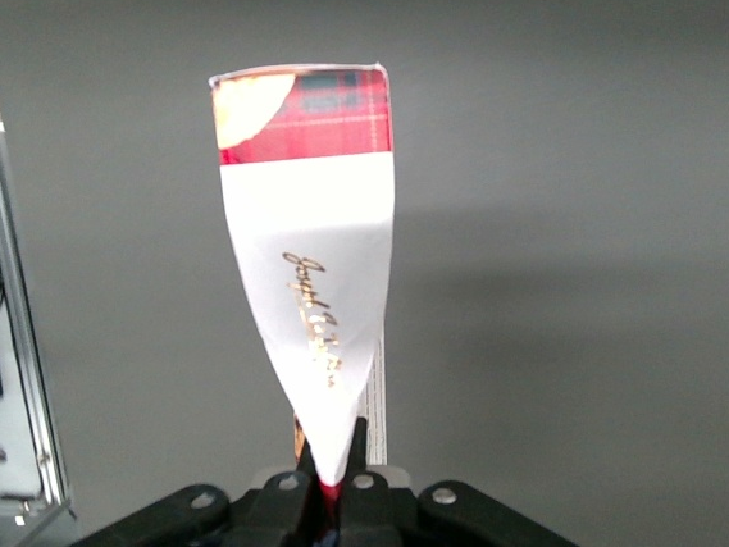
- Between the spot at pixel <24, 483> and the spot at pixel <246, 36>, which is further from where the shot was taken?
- The spot at pixel <24, 483>.
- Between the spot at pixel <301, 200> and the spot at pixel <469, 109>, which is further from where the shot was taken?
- The spot at pixel <469, 109>.
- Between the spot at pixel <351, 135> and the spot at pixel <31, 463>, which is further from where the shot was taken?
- The spot at pixel <31, 463>.
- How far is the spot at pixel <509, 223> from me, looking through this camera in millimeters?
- Looks like 485 mm.
